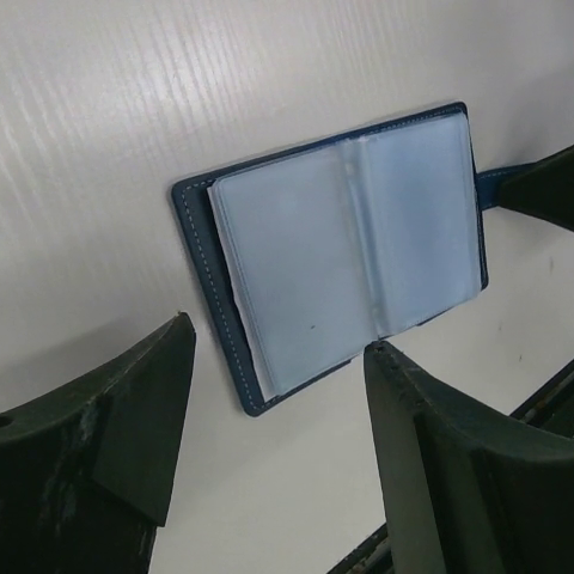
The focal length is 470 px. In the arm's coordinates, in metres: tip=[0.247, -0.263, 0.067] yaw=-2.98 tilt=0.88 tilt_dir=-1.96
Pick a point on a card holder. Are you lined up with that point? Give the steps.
Card holder: at (331, 244)
Spot straight below the gripper: (218, 323)
Gap right in the image ≈ 0.052 m
Gap up in the image ≈ 0.031 m
Image right, in the arm's axes = (cos(yaw), sin(yaw)) = (cos(-2.98), sin(-2.98)) = (-0.987, -0.161)
Image up, in the arm's axes = (-sin(yaw), cos(yaw)) = (0.161, -0.987)
Move = gap right · image right + gap up · image up = 0.052 · (-0.987, -0.161) + 0.031 · (0.161, -0.987) = (-0.046, -0.039) m
Goal = tip + move = (0.247, -0.263) + (-0.046, -0.039) = (0.201, -0.302) m
Length of the move = √((-0.046)² + (-0.039)²) = 0.060 m
Lined up (within 0.02 m)? 0.060 ≥ 0.02, so no
